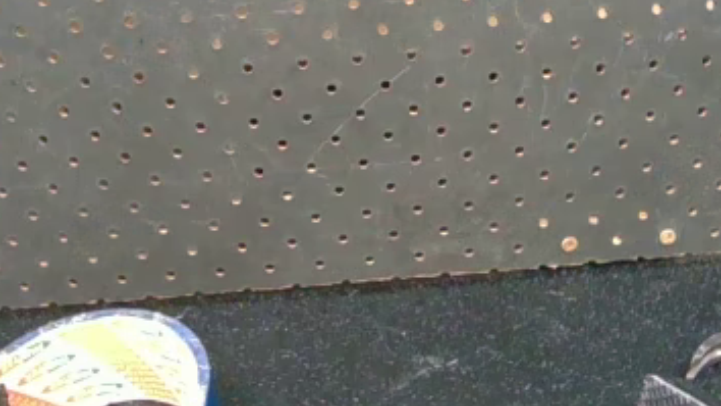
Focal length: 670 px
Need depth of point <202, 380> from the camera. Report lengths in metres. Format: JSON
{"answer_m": 0.233}

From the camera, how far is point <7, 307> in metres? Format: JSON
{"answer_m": 0.348}

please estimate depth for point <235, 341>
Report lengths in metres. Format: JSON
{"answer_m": 0.322}

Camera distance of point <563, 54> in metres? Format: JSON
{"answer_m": 0.315}

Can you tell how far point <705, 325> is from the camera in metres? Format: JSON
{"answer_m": 0.321}

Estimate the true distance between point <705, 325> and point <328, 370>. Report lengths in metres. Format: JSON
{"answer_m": 0.177}

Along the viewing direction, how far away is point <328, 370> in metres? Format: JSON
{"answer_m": 0.305}

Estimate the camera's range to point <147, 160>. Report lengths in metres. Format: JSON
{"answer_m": 0.323}

